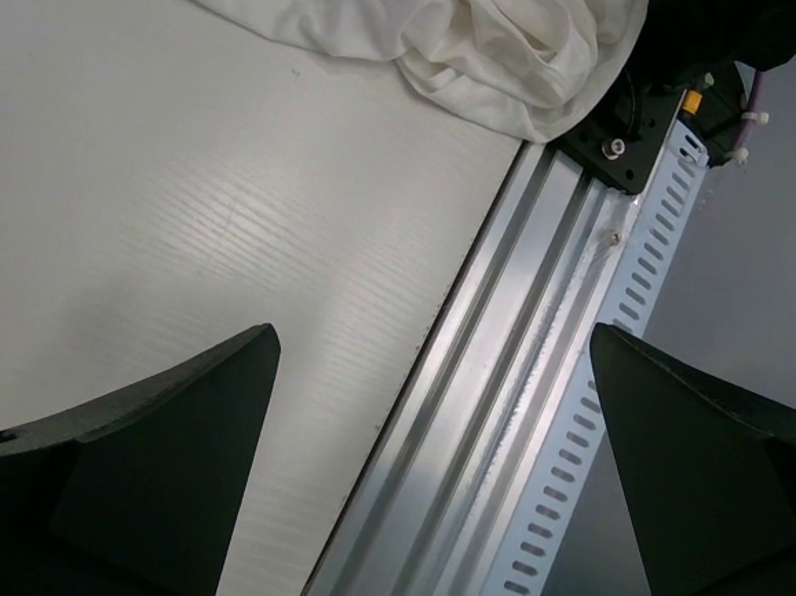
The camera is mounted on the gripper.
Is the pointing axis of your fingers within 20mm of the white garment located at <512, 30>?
Nope
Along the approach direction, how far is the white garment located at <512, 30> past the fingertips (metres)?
About 0.186m
